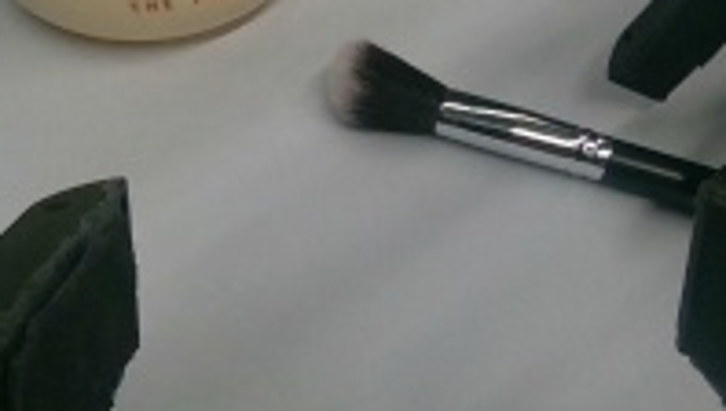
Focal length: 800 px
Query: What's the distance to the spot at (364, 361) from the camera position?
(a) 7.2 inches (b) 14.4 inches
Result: a
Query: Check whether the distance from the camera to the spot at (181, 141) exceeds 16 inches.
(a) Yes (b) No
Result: b
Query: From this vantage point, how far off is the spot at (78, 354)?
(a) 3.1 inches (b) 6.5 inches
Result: a
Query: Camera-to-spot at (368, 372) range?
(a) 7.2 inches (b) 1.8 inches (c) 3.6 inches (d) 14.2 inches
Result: a
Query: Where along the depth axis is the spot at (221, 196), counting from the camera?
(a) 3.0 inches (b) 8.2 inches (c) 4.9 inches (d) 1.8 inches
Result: b
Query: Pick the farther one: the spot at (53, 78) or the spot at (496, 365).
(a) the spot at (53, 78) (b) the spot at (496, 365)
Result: a
